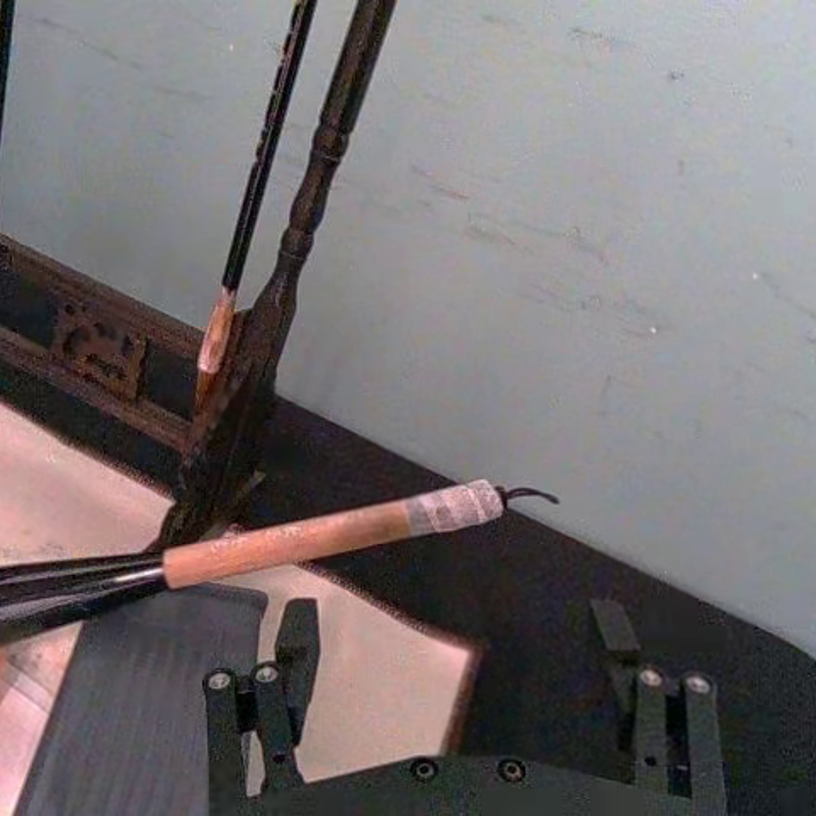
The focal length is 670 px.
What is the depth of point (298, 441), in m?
0.448
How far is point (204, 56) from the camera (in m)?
0.428
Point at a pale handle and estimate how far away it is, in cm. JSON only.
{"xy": [454, 509], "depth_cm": 22.8}
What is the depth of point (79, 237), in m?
0.503
